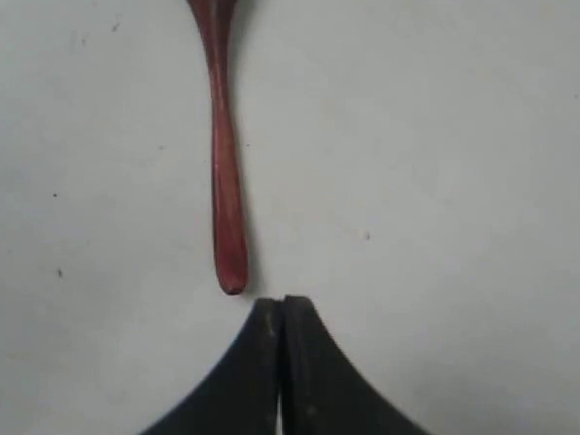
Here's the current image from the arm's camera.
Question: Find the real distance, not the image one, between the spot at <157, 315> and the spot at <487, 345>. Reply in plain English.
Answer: About 177 mm, straight-line.

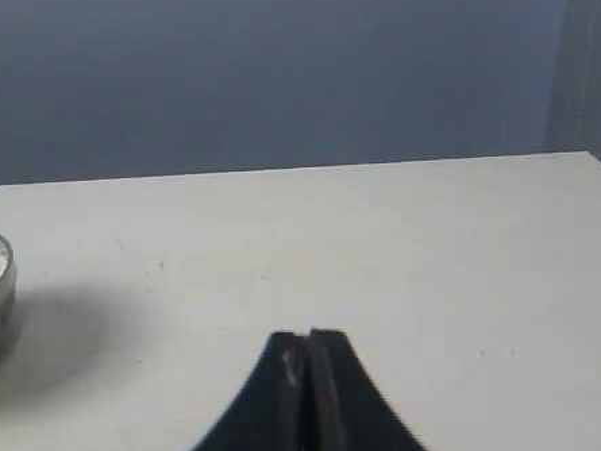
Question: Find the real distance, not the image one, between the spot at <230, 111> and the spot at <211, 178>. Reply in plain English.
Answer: About 257 mm, straight-line.

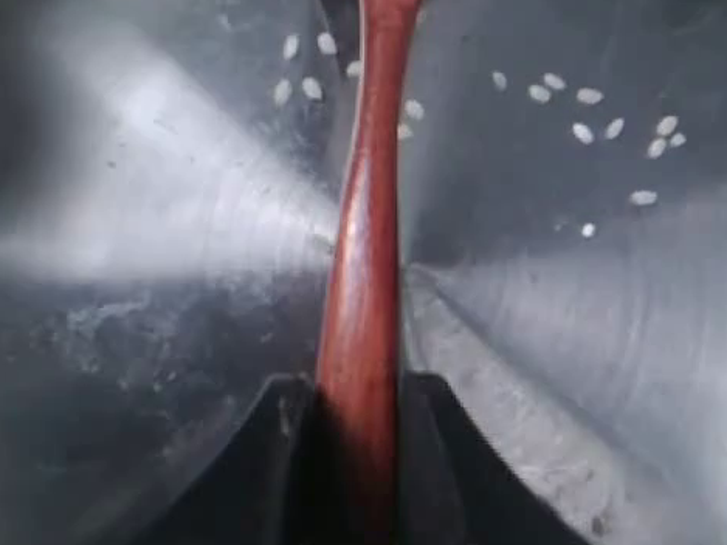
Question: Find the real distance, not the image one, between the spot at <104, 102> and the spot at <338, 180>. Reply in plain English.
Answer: About 50 mm, straight-line.

